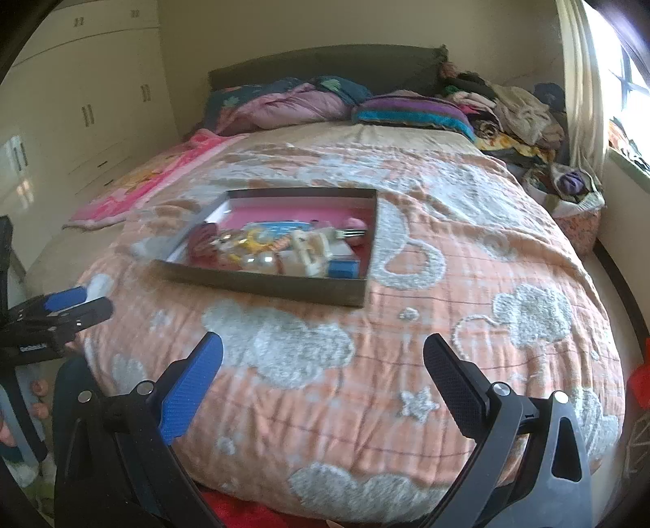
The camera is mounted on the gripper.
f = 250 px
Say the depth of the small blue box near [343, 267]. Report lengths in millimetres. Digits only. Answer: 252
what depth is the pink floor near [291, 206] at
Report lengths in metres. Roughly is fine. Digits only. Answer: 0.45
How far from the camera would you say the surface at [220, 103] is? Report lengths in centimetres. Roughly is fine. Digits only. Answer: 118
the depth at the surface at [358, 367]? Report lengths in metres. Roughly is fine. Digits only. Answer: 0.22
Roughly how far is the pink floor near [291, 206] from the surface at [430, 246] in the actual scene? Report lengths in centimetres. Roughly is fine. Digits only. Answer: 26
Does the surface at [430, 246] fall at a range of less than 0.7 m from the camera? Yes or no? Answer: Yes.
